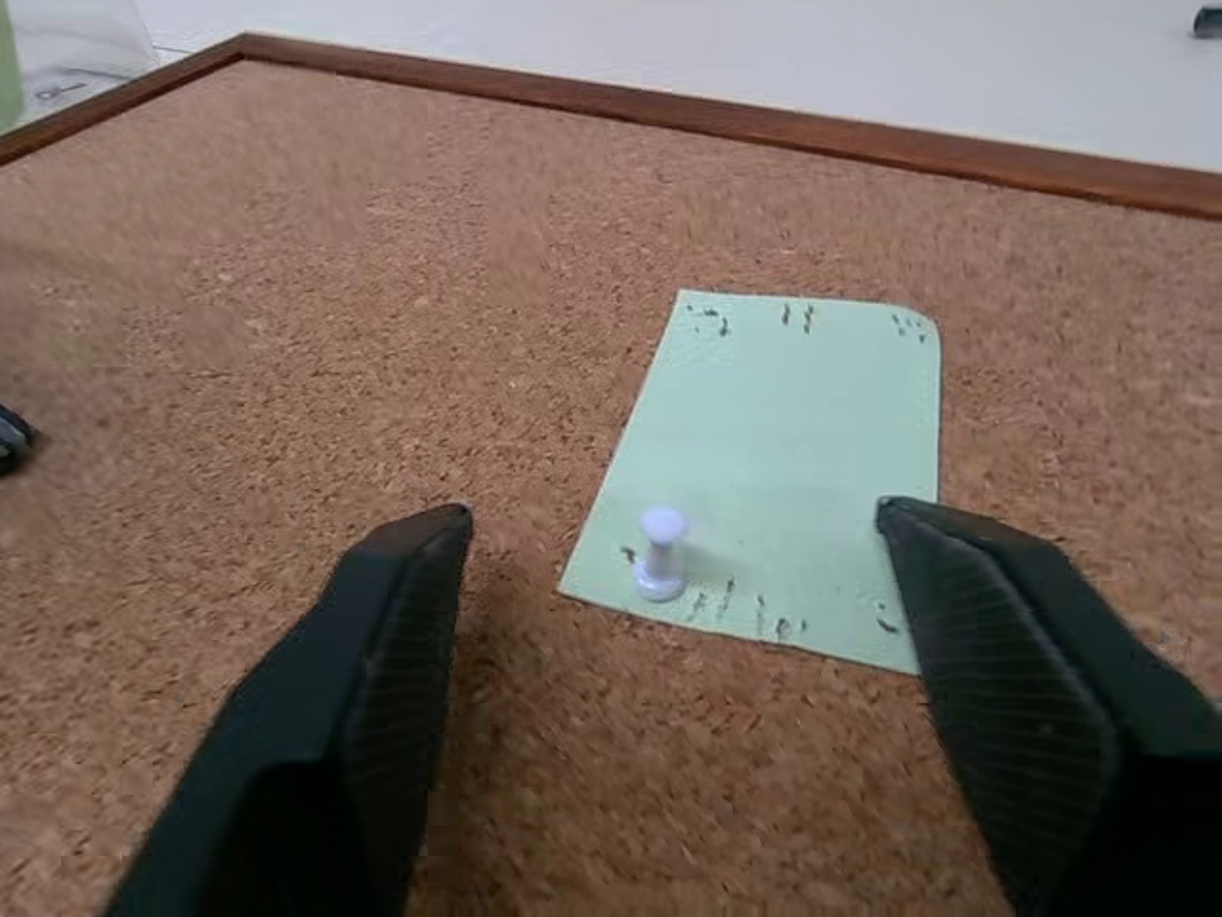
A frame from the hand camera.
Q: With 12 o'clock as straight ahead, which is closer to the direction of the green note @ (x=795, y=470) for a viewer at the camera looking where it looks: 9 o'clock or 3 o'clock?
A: 3 o'clock
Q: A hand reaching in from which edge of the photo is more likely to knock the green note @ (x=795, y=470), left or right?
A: Right
